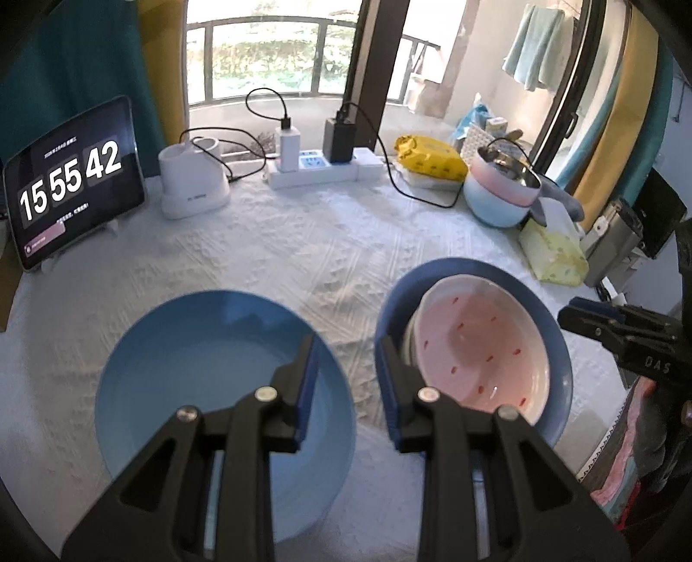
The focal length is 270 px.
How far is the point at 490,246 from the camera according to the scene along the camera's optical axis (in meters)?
0.347

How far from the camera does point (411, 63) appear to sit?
1579 millimetres

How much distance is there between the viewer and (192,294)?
190 mm

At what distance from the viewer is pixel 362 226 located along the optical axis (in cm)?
33.0

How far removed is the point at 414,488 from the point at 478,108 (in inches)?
23.15

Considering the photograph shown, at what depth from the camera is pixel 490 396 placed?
165mm

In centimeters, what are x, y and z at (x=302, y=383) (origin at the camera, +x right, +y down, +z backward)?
(-1.4, 3.6, -8.5)

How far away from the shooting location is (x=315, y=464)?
0.465ft

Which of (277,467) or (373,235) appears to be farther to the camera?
(373,235)

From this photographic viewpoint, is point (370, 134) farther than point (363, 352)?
Yes

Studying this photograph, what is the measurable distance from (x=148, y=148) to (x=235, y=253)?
0.241 meters

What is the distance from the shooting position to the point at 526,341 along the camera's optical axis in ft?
0.537

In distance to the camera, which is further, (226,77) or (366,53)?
(226,77)

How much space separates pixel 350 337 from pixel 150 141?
1.268 feet

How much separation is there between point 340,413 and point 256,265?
0.174 meters

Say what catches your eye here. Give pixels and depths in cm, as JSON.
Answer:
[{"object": "pink bowl", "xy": [480, 346], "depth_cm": 18.9}, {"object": "dark blue plate", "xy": [558, 346], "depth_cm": 15.9}, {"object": "light blue plate", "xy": [181, 367], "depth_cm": 17.5}, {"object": "desk", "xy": [303, 260], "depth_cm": 28.1}]

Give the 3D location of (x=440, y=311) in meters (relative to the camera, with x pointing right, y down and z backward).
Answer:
(0.069, 0.023, -0.182)

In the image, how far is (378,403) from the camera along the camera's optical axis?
19.7 cm
